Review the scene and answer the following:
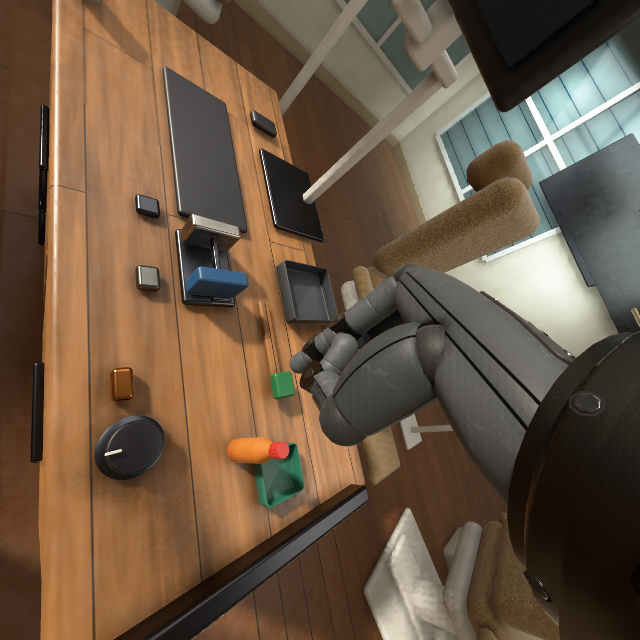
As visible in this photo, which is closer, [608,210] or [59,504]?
[59,504]

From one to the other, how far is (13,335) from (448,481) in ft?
11.125

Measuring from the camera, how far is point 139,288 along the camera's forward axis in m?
0.523

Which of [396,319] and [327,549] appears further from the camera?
[327,549]

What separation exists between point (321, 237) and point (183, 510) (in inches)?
33.02

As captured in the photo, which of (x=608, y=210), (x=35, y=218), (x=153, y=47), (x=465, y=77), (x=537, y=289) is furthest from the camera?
(x=465, y=77)

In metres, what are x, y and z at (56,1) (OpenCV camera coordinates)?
(-0.577, -0.698, 0.605)

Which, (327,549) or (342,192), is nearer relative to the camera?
(327,549)

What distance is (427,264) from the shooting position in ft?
4.908

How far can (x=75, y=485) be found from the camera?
396mm

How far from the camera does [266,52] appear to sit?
9.741ft

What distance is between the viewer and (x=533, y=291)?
12.018 ft

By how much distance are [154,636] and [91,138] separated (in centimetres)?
85.1

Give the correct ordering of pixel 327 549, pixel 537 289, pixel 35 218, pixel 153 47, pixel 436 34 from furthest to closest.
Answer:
pixel 537 289 > pixel 327 549 > pixel 35 218 > pixel 153 47 > pixel 436 34

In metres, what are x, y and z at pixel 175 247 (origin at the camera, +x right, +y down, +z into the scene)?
(-0.321, -0.161, 0.613)

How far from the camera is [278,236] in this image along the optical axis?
85.7 cm

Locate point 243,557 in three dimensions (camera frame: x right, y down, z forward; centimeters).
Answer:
(-14.0, 43.5, 50.6)

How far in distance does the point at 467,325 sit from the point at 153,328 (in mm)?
582

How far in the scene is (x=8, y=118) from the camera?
3.987 feet

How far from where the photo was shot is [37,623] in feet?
2.825

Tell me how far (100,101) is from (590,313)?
15.018ft

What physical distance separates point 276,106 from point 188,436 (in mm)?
1203

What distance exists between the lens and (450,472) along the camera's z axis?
2871mm
